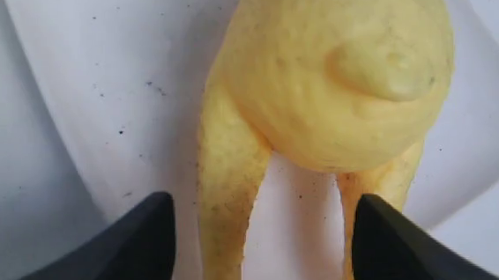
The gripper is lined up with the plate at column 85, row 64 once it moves 73 millimetres to the left and 33 millimetres up.
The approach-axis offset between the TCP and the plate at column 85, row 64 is 80 millimetres.
